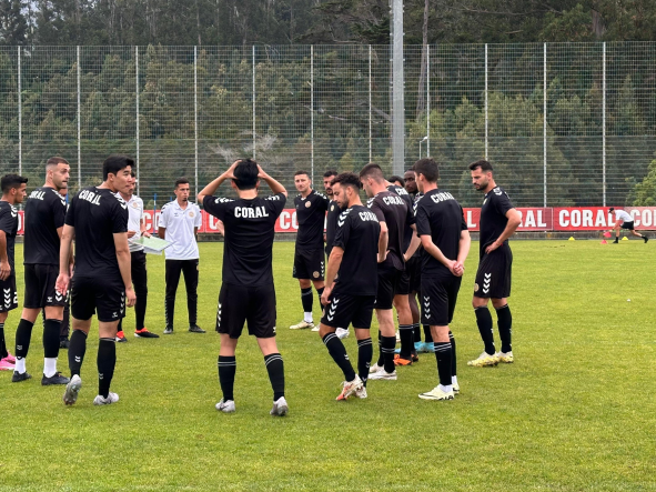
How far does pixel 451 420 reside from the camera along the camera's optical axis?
6660 mm

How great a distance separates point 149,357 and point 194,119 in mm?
28721

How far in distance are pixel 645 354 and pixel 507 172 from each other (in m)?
27.8

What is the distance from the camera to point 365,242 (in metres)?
7.32

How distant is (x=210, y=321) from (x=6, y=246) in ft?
13.8

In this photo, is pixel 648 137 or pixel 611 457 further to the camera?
pixel 648 137

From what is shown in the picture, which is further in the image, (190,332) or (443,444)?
(190,332)

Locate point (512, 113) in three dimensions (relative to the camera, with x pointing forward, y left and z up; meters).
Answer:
(37.37, -7.74, 5.55)

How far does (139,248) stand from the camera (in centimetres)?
1093

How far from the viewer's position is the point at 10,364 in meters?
8.87

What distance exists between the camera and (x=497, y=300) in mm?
9039

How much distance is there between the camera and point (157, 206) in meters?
36.8

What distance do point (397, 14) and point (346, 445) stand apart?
57.8ft

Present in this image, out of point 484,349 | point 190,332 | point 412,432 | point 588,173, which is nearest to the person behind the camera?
point 412,432

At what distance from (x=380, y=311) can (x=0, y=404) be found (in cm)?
336

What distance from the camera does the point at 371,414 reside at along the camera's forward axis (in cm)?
690

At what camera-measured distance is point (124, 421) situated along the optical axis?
21.9 feet

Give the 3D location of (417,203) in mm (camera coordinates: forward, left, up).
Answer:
(7829, -791, 371)

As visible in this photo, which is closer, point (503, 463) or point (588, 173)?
point (503, 463)

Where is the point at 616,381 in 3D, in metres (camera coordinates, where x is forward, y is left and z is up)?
(8.00, -2.60, -1.22)

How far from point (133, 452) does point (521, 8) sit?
2226 inches

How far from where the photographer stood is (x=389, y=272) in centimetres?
823

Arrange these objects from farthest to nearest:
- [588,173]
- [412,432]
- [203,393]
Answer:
1. [588,173]
2. [203,393]
3. [412,432]
